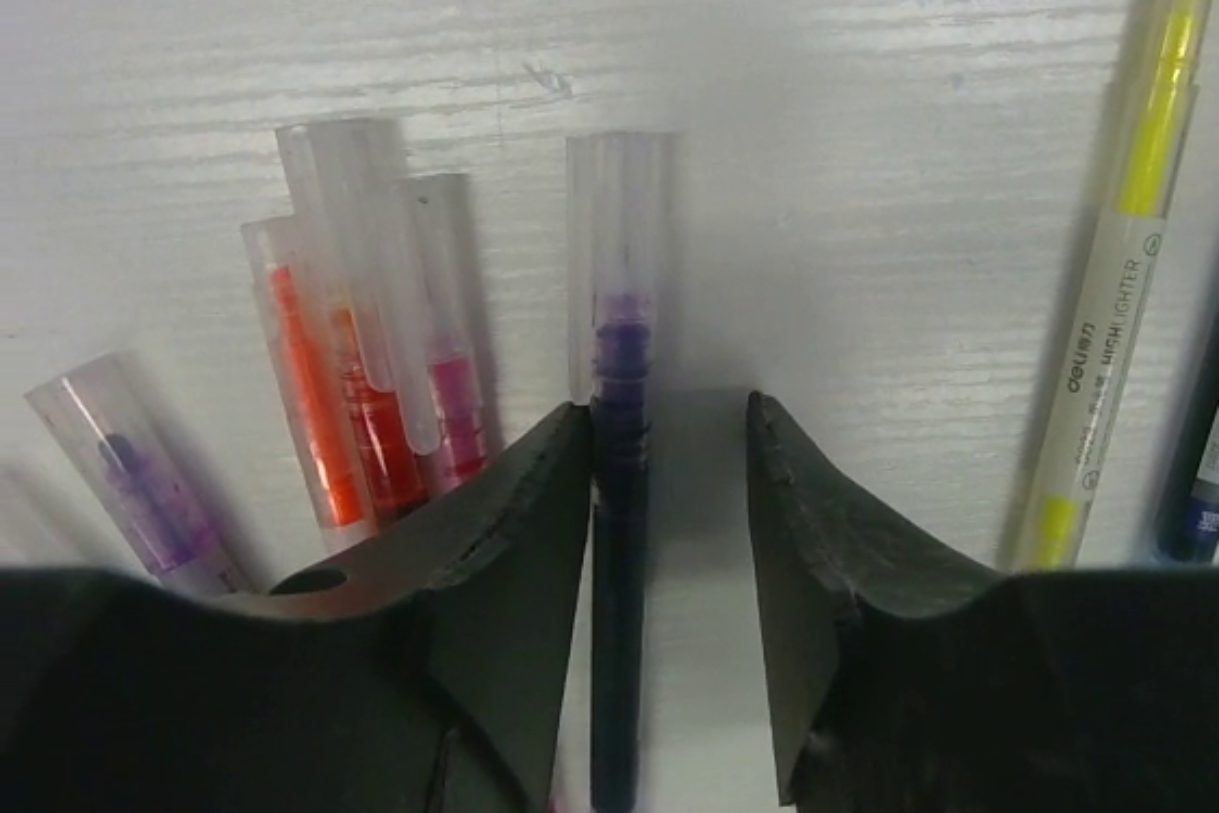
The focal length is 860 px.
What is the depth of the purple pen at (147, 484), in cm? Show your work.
Physical size ≈ 1.5 cm
Opposite edges: (106, 509), (177, 467)
Size in pixels = √((177 - 106)² + (509 - 467)²) = 82 px
Distance from the camera = focal length × physical size / size in pixels = 860 × 1.5 / 82 = 15.7 cm
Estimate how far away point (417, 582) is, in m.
0.075
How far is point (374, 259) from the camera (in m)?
0.144
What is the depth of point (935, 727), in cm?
4.5
